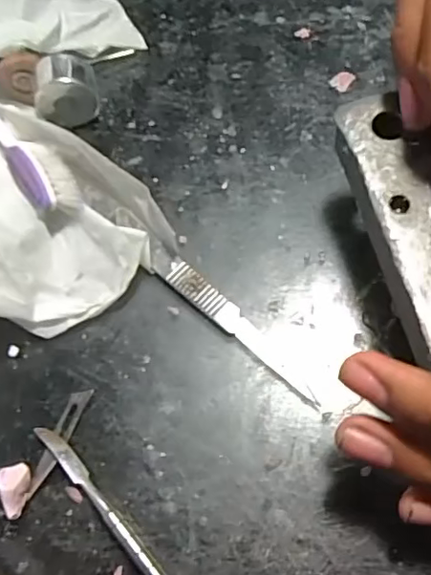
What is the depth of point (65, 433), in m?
0.185
